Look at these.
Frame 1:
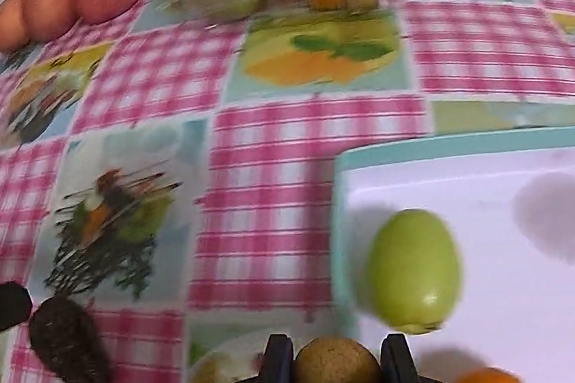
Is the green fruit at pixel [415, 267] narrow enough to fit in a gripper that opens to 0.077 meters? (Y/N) Y
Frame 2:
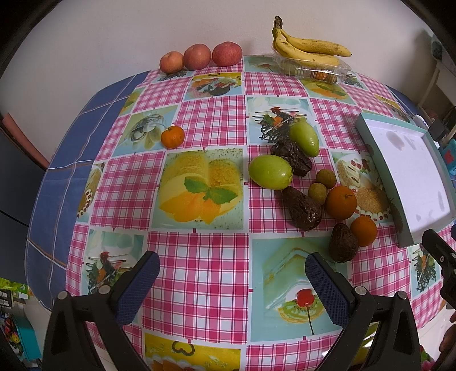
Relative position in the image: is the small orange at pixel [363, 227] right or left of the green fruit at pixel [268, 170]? right
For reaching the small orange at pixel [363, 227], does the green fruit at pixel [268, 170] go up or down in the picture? down
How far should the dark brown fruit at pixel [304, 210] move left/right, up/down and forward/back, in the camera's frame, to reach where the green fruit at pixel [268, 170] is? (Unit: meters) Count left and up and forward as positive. (0.034, 0.042, 0.017)
